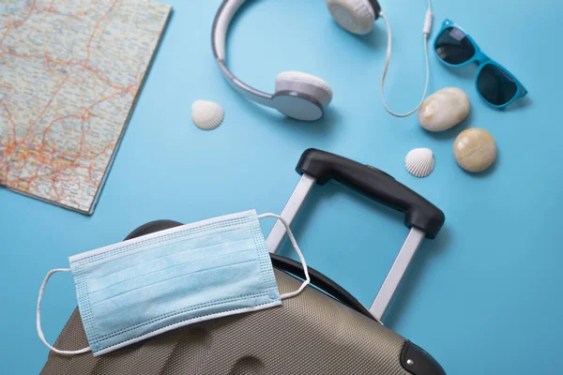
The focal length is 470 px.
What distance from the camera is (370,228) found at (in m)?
0.69

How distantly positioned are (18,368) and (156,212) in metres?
0.31

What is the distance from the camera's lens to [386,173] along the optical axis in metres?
0.64

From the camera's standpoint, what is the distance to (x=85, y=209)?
2.37 ft

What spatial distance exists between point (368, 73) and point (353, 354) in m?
0.44

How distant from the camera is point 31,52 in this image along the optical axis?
765mm

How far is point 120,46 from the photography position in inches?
29.8

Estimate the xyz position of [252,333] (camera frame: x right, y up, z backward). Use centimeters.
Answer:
(-3, -14, -46)

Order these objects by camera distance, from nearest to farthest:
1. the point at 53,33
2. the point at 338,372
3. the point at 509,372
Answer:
the point at 338,372 < the point at 509,372 < the point at 53,33

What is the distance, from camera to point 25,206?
0.74m

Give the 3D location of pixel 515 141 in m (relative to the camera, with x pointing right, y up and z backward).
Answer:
(0.35, 0.07, -0.69)

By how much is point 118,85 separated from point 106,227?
227 millimetres

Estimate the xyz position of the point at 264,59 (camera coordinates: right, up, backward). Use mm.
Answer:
(-28, 205, -748)

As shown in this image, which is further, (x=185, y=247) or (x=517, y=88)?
(x=517, y=88)

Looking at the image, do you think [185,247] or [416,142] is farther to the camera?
[416,142]

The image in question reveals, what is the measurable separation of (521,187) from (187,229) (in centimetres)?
49

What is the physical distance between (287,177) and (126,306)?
32 cm

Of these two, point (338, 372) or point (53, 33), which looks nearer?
point (338, 372)

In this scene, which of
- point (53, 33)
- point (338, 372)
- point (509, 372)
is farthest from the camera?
point (53, 33)

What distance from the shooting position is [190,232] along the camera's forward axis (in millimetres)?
487

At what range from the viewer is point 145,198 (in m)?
0.73

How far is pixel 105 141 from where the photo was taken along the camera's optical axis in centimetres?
74

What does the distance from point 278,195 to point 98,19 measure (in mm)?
418
